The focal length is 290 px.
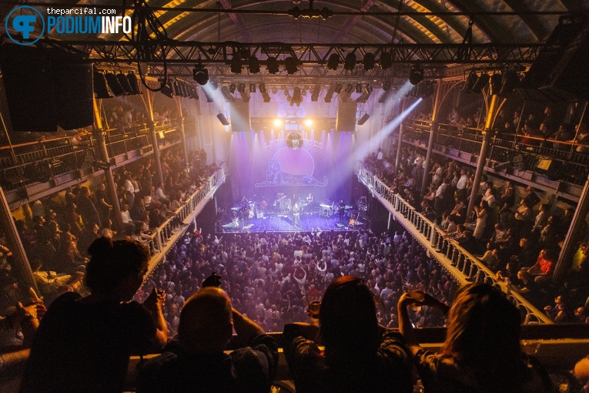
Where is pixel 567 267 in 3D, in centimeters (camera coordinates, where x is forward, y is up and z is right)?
(721, -173, 668)

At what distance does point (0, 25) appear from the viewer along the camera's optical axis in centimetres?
638

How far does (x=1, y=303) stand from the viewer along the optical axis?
21.7 ft

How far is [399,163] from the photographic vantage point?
767 inches

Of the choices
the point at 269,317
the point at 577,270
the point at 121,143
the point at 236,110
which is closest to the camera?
the point at 577,270

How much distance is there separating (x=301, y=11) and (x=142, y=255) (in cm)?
620

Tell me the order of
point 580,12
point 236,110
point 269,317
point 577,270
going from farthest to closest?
1. point 236,110
2. point 269,317
3. point 577,270
4. point 580,12

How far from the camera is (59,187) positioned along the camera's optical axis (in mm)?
8938

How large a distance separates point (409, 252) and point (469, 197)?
3361mm

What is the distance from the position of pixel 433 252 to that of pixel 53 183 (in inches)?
499

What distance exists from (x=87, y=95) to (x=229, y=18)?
9.13 m

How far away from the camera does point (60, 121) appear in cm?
608

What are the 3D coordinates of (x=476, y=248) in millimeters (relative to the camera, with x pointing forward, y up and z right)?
(9180, -1620, 5689)

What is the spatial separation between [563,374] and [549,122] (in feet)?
37.8

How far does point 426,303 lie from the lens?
204 cm

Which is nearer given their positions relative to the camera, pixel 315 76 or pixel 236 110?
pixel 315 76

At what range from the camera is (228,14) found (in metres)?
12.4

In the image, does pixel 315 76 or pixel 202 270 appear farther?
pixel 315 76

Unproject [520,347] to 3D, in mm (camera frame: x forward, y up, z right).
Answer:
(1543, -789, 1186)

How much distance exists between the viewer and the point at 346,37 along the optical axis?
1655cm

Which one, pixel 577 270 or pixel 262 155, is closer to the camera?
pixel 577 270

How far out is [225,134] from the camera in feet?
85.0

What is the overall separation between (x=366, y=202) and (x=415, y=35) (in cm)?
1282
